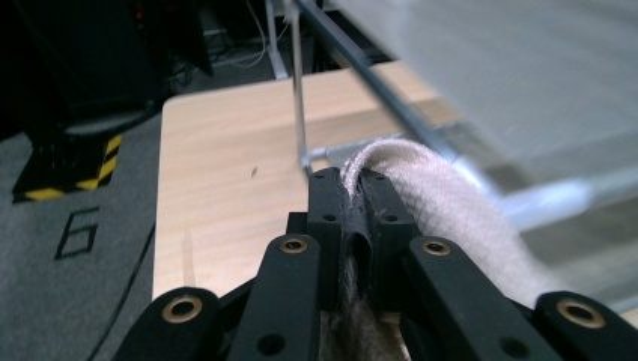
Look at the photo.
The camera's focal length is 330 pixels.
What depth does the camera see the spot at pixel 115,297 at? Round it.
~1.0 m
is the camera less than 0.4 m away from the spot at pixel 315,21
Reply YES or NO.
YES
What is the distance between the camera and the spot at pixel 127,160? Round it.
~1.4 m
